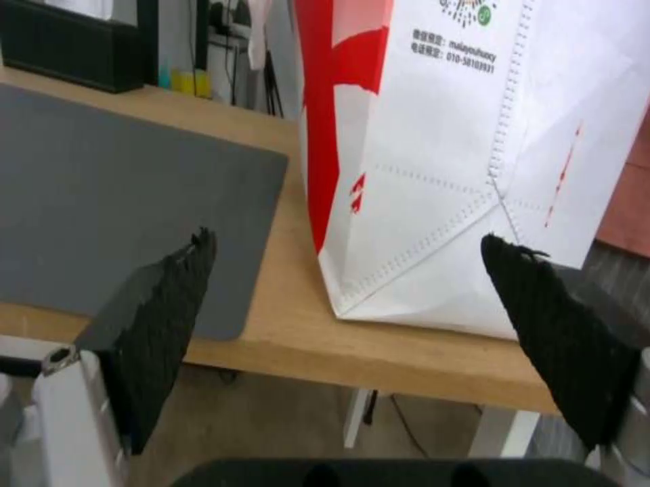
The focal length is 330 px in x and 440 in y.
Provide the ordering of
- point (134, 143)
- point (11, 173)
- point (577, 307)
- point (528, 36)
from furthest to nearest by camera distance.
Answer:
point (134, 143), point (11, 173), point (528, 36), point (577, 307)

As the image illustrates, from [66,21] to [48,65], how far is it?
7.4 centimetres

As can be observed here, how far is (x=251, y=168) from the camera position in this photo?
481mm

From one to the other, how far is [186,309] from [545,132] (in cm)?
24.3

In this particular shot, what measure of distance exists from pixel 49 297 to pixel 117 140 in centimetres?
28.3

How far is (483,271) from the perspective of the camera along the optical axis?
249mm

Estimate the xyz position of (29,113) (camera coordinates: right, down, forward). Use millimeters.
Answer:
(-402, -132, 440)

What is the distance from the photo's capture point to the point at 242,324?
23.4cm

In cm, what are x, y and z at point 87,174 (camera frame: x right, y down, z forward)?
(-26.1, -5.6, 35.5)

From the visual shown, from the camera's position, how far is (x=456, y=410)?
132.3 cm

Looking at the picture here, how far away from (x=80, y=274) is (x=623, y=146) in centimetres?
40.5

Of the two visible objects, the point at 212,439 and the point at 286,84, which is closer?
the point at 212,439

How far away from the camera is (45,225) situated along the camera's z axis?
10.74 inches

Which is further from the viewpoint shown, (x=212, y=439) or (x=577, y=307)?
(x=212, y=439)

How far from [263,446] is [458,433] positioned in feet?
2.42

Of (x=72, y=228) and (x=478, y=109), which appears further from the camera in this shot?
(x=72, y=228)

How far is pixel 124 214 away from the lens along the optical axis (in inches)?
12.32

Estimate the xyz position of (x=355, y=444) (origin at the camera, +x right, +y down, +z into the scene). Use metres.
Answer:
(0.099, 0.510, 1.102)

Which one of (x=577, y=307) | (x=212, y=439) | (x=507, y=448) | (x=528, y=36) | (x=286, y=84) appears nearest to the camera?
(x=577, y=307)

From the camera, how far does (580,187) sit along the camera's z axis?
0.787 ft

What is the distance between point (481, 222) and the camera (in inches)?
9.41

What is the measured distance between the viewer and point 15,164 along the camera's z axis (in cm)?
33.4

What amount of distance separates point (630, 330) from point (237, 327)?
0.21m
